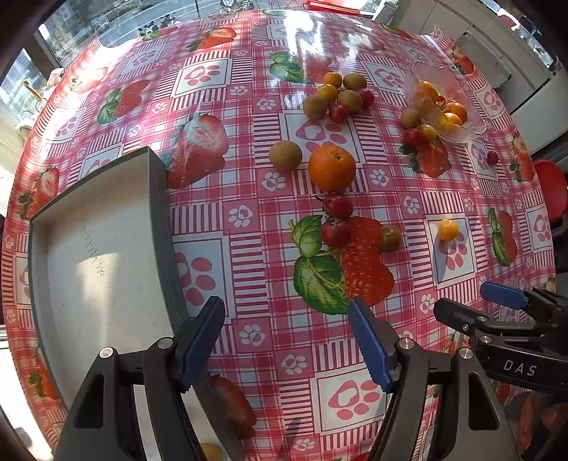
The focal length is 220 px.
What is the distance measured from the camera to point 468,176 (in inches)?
7.88

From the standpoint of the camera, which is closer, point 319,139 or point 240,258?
point 240,258

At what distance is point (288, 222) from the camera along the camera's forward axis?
0.174 m

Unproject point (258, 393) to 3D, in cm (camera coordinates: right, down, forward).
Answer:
(-2.3, 12.5, 14.8)

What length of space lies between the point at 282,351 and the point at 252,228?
10.0 centimetres

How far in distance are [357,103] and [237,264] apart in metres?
0.194

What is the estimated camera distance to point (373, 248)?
0.175 meters

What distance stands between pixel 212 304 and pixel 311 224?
10.3 cm

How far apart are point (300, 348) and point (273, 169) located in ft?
0.491

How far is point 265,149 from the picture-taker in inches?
7.32

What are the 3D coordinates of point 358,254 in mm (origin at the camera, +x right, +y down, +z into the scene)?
(59, 10, 173)

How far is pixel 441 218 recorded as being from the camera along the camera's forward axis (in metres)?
0.185

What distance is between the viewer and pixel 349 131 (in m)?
0.196

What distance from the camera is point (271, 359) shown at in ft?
0.506

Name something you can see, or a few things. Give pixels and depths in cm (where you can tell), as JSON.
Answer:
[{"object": "strawberry-print tablecloth", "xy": [249, 213], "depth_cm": 17.4}, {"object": "grey tray", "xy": [96, 255]}]

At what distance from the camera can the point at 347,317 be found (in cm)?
16.3

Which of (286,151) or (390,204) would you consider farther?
(390,204)
